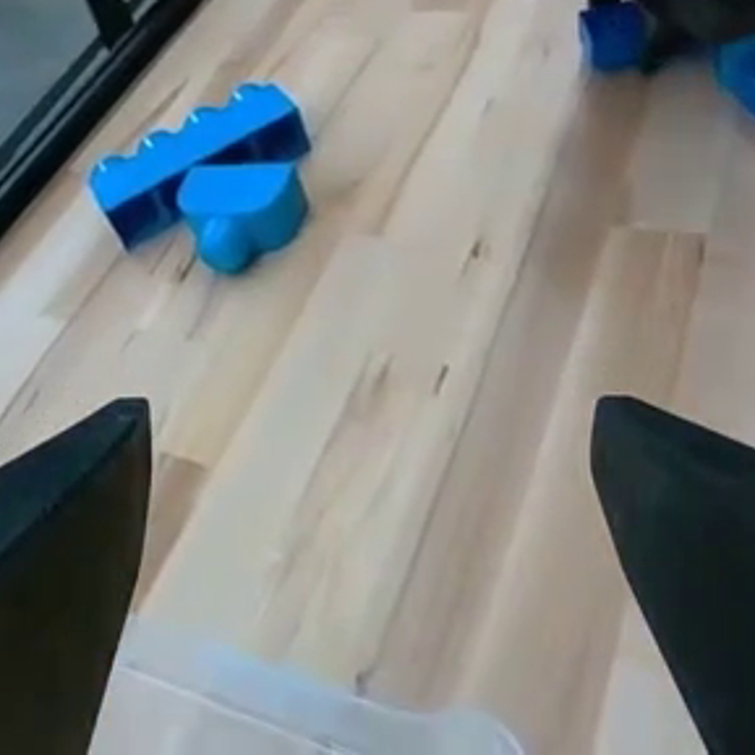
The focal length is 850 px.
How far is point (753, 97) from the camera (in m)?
0.425
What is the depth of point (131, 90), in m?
0.619
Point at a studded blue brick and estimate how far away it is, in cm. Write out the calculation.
Pixel: (612, 24)
Edge pixels: (607, 7), (621, 68)
Size in pixels = √((621 − 607)² + (68 − 7)²) = 63 px
Physical size ≈ 3.5 cm
Distance from the camera = focal length × physical size / size in pixels = 850 × 3.5 / 63 = 47.2 cm
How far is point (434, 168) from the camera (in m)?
0.470
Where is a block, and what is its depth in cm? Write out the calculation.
Pixel: (241, 131)
Edge pixels: (102, 211), (295, 107)
Size in pixels = √((295 − 102)² + (211 − 107)²) = 219 px
Physical size ≈ 12.6 cm
Distance from the camera = focal length × physical size / size in pixels = 850 × 12.6 / 219 = 48.9 cm
